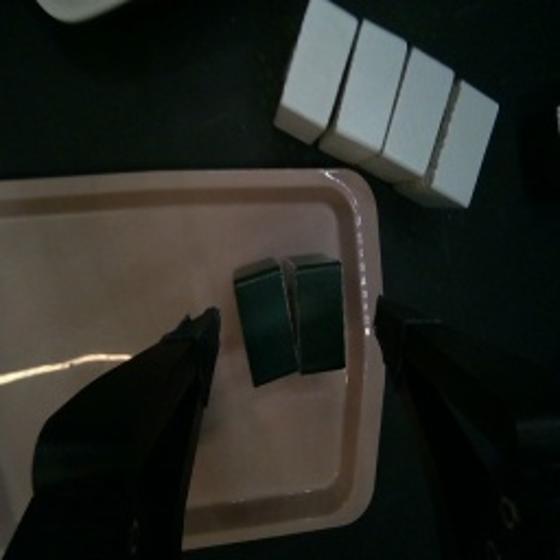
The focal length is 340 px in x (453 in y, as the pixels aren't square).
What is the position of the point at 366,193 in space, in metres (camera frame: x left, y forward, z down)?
(-0.044, 0.181, -0.033)

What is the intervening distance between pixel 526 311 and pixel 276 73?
181 mm

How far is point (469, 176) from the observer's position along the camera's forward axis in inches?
6.15

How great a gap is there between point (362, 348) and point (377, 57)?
0.11m

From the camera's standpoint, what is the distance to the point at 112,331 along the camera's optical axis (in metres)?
0.18

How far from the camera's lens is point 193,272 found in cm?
17.9

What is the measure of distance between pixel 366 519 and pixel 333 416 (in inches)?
2.21

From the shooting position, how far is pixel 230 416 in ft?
0.62

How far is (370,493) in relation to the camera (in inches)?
7.70

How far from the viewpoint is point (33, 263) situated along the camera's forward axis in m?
0.17

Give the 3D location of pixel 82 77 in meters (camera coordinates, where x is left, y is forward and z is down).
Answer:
(0.097, 0.165, -0.073)

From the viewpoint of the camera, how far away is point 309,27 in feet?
0.47

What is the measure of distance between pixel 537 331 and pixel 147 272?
23.0cm

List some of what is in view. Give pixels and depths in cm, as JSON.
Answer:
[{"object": "pink tray", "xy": [232, 447], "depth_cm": 19.0}]

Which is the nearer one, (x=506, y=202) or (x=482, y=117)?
(x=482, y=117)

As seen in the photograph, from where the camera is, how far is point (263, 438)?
0.19m

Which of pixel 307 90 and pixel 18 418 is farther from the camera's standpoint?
pixel 18 418

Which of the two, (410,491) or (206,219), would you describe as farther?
(410,491)
